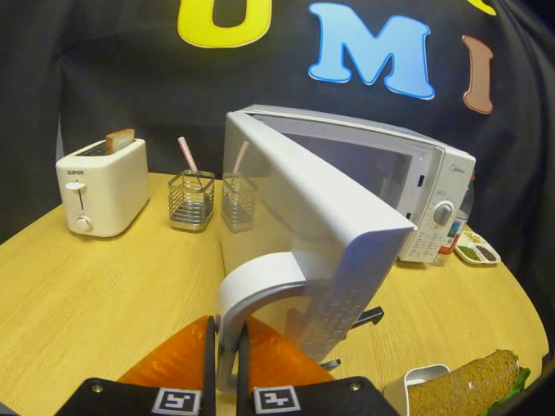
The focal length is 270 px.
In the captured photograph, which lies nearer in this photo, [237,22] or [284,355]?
[284,355]

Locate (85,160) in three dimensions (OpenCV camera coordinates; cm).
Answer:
(-31.8, -9.6, 36.0)

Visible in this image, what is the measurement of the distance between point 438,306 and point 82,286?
555 millimetres

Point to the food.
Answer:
[459,395]

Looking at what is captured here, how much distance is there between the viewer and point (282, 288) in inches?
4.34

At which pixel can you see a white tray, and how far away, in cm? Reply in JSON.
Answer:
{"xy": [414, 377], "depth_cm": 21.8}

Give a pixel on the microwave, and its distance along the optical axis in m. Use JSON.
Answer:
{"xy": [414, 171], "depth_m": 0.391}

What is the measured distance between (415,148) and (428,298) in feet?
0.896

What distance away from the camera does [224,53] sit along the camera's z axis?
24.49 inches

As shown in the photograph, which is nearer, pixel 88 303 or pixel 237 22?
pixel 88 303

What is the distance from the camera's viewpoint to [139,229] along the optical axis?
0.468 meters

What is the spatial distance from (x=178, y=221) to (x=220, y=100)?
430mm

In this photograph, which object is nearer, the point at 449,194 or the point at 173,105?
the point at 449,194

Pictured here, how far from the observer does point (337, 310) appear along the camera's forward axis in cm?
10.9

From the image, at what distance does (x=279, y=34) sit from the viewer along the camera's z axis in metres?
0.590

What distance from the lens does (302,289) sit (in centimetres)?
11.4

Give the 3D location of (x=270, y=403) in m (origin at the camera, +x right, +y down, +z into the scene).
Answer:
(0.002, 0.068, 0.061)

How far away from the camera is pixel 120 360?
21.0cm

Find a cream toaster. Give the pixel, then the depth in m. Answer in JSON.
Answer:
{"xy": [103, 187], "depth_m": 0.377}

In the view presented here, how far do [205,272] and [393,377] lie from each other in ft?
1.040

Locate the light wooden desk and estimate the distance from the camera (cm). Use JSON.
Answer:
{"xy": [63, 302], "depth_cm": 25.8}

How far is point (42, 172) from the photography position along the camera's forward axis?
0.669 m
